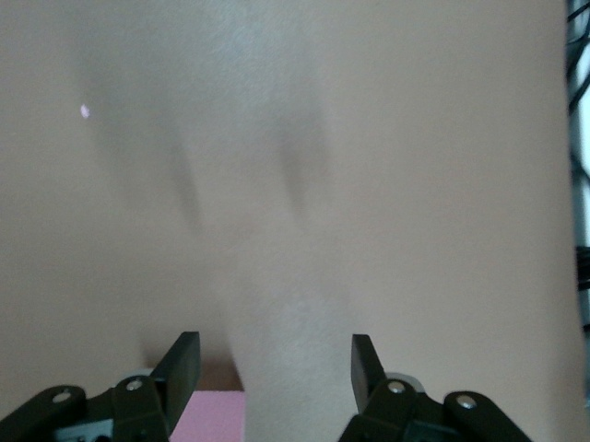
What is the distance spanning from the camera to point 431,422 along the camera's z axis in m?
0.10

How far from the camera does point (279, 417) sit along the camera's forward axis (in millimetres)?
274

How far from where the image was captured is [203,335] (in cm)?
25.9

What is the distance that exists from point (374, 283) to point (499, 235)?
10.3cm

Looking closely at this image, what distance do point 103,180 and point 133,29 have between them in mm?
98

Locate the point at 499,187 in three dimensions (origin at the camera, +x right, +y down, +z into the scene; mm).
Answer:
(151, -28, 265)

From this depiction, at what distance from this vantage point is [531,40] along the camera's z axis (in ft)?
0.83

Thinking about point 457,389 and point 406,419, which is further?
point 457,389

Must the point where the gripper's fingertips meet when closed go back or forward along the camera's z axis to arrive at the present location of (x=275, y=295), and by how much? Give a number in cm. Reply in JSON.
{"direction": "forward", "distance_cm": 9.5}

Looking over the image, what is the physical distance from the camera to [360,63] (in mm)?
243

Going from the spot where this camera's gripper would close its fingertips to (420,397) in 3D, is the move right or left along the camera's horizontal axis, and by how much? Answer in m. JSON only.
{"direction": "right", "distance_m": 0.050}

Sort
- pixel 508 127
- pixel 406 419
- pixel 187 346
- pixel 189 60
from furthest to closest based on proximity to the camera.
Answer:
1. pixel 508 127
2. pixel 189 60
3. pixel 187 346
4. pixel 406 419

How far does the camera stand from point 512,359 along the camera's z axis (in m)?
0.29

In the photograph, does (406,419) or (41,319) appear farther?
(41,319)

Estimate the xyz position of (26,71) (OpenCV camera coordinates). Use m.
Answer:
(-0.170, -0.096, 0.223)

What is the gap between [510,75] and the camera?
0.25 m

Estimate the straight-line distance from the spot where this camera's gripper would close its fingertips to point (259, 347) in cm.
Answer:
10.5

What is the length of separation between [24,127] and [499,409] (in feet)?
0.95

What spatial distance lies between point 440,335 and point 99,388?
0.845ft

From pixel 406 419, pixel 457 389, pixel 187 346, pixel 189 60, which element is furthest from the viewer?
pixel 457 389

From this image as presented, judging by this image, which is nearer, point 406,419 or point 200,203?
point 406,419

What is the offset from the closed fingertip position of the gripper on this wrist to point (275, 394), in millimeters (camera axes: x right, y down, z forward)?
(-7, 67, 107)

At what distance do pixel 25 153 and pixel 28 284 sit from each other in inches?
3.45

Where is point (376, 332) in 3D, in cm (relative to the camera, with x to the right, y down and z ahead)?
(6.0, 8.2, 27.2)

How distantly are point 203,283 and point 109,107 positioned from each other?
0.434 feet

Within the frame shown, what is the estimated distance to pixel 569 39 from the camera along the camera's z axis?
26.4cm

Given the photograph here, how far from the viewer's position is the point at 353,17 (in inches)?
9.37
